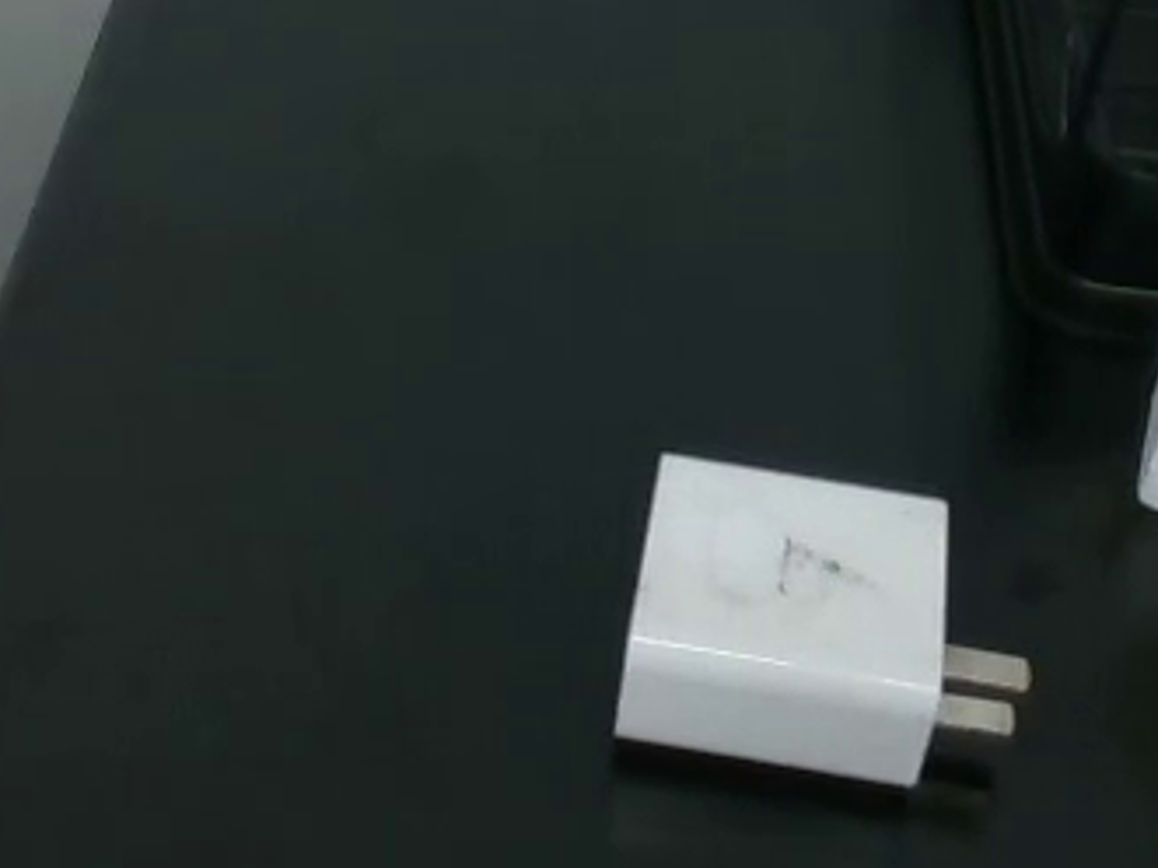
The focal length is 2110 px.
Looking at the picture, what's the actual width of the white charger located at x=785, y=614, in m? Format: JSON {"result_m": 0.049}
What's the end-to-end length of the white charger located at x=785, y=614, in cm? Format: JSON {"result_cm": 7.0}
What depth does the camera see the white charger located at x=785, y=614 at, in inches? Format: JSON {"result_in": 14.1}
